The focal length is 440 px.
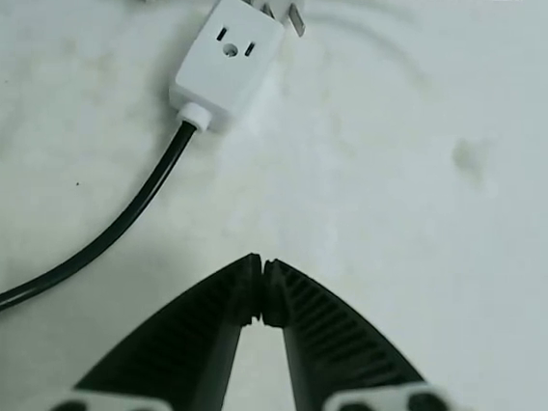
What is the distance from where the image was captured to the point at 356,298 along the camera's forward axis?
0.17m

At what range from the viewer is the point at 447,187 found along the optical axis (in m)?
0.20

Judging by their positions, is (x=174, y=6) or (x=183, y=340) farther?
(x=174, y=6)

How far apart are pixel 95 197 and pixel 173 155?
0.03 metres

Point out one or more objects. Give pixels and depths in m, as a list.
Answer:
- socket [228, 66]: 0.162 m

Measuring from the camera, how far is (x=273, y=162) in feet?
0.59

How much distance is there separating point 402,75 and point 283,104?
65mm

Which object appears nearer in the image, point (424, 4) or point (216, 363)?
point (216, 363)

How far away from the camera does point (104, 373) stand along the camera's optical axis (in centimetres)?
8.5

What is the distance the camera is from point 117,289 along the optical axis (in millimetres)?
149

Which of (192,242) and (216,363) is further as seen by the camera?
(192,242)

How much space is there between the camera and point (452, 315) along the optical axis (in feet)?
0.60

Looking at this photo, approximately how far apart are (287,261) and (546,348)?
0.12m

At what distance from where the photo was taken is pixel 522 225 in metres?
0.21

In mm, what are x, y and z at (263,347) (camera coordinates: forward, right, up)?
(158, -4, -51)

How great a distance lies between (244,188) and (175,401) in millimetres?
102

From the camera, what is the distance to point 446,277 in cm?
18.7

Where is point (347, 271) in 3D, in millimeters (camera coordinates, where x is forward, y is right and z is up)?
(175, 30, -26)
